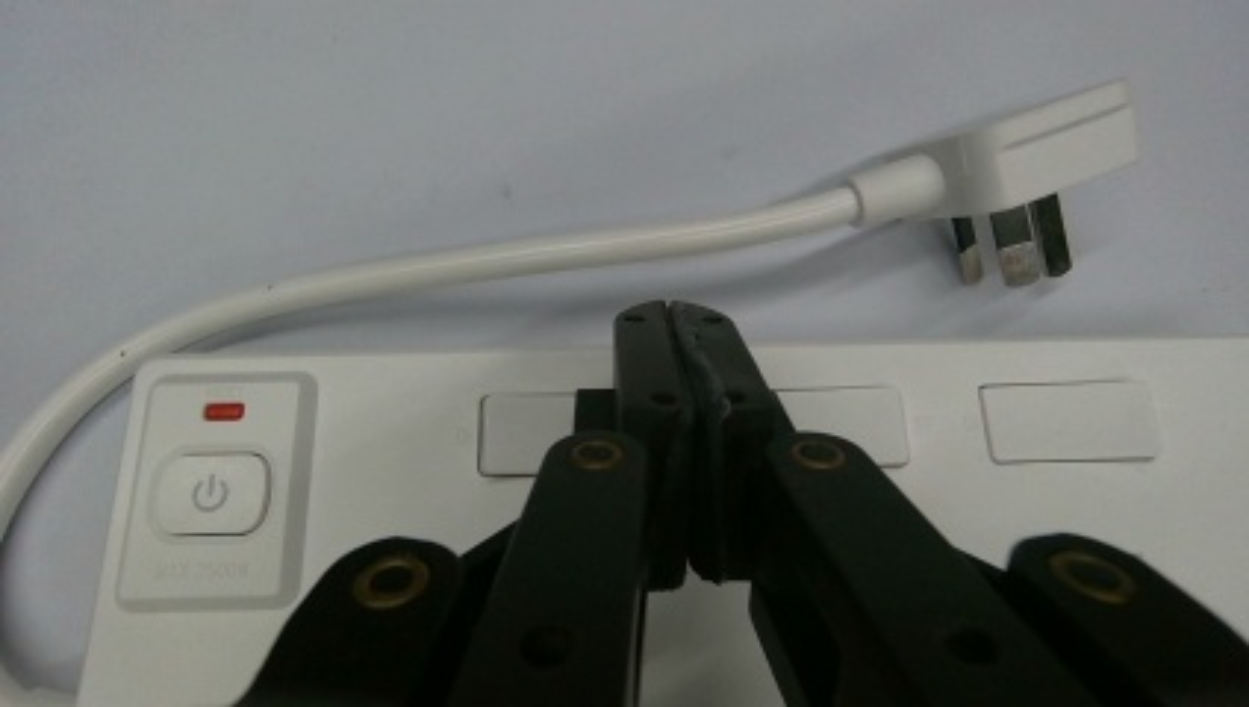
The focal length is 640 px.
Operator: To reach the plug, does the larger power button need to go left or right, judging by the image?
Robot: right
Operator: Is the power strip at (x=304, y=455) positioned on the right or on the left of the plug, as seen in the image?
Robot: left
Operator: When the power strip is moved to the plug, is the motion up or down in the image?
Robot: up
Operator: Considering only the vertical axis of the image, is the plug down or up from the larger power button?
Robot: up
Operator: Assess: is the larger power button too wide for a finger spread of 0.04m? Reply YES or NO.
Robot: NO
